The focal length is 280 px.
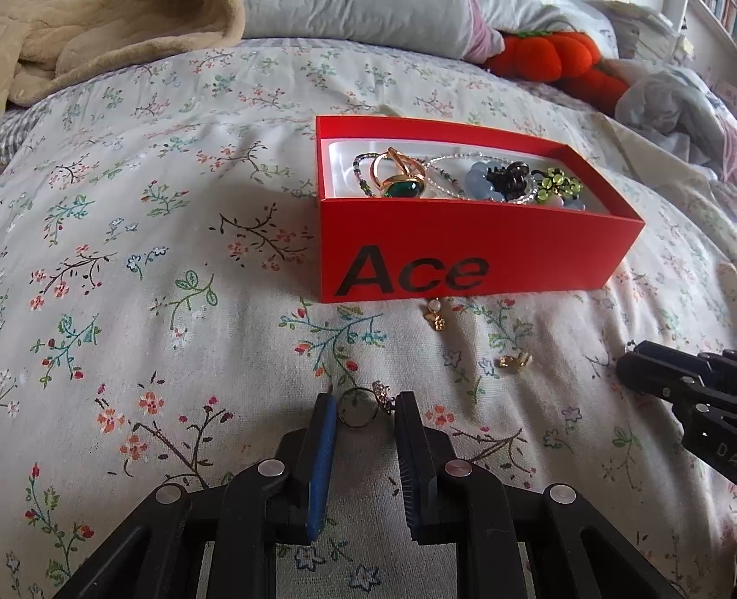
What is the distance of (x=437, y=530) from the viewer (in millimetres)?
61

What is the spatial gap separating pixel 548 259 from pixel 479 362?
6.7cm

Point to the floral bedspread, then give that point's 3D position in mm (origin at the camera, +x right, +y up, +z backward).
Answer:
(151,258), at (-114, 27, -150)

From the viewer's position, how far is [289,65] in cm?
36.0

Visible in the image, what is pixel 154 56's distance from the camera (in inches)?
12.79

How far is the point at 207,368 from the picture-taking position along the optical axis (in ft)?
0.412

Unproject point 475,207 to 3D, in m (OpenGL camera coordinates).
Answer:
(0.042, 0.041, -0.127)

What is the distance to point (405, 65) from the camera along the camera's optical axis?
1.301 feet

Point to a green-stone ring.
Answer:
(400, 184)

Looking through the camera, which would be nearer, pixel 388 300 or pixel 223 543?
pixel 223 543

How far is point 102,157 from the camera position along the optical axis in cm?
20.9

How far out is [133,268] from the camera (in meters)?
0.144

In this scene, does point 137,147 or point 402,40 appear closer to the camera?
point 137,147

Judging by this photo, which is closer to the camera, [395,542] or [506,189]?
[395,542]

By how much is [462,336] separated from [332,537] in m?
0.105

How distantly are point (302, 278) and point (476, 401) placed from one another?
100 mm

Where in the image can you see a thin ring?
[361, 406]

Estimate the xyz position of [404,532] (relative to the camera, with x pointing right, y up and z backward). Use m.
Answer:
(0.011, -0.073, -0.094)

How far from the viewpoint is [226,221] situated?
177 millimetres

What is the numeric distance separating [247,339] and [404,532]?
3.87 inches

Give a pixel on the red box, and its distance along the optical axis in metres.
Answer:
[465, 251], 0.145 metres
